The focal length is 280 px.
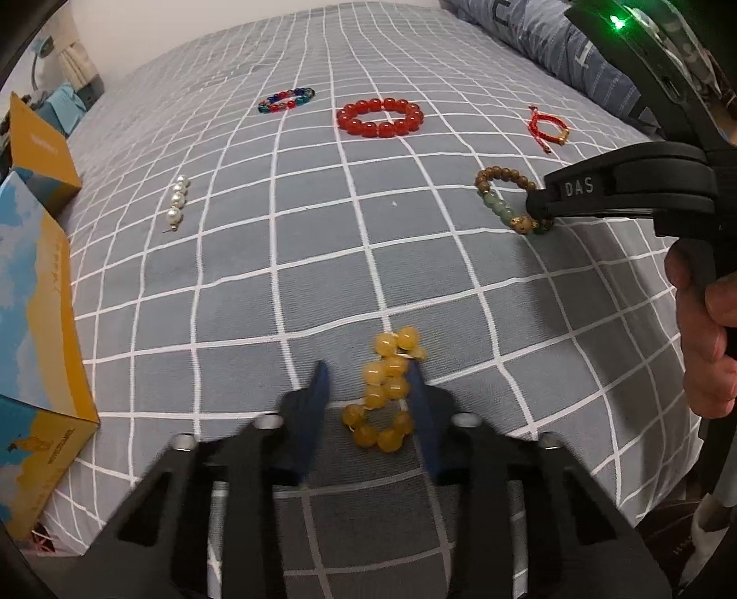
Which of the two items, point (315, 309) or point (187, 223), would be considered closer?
point (315, 309)

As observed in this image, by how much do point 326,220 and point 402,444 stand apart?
12.2 centimetres

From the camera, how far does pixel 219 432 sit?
0.104 meters

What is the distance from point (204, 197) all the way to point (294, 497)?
0.643ft

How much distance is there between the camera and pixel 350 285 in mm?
137

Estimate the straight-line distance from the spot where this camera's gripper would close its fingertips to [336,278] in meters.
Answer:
0.050

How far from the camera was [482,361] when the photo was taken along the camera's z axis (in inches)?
4.68

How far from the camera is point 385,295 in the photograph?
13.4 centimetres

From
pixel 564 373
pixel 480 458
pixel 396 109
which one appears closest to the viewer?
pixel 480 458

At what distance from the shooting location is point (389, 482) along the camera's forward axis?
0.095 m

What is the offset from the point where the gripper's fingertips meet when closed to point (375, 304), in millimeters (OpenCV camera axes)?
(4, -34, 2)

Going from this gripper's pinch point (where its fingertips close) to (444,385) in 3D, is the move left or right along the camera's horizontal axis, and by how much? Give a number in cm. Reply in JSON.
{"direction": "right", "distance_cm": 3.4}

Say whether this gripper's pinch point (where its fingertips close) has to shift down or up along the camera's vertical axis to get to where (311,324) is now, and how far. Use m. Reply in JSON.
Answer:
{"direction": "up", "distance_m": 0.025}

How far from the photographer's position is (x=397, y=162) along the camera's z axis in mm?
180

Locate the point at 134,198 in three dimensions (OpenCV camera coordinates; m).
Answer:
(-0.219, -0.097, 0.186)

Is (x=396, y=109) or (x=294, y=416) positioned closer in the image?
(x=294, y=416)

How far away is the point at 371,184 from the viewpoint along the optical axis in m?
0.169

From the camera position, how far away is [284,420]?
0.257 feet

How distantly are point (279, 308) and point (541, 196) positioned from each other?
6.62 inches

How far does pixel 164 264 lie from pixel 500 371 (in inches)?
8.01

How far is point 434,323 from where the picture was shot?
12.8 centimetres

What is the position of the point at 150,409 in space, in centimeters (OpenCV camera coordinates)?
(-11.4, 5.6, 10.8)

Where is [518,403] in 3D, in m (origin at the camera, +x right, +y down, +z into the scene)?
(0.068, 0.045, 0.108)

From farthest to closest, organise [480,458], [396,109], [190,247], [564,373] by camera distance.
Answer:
[396,109]
[190,247]
[564,373]
[480,458]

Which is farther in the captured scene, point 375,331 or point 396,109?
point 396,109

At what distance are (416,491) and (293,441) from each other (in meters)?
0.057

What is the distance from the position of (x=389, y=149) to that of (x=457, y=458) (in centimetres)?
19.9
